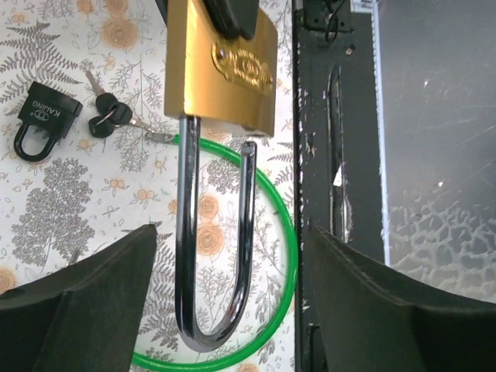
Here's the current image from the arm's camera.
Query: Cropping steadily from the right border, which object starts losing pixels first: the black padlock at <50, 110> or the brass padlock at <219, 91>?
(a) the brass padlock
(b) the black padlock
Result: a
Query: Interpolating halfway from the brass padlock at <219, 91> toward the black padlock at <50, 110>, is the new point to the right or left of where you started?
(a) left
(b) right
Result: a
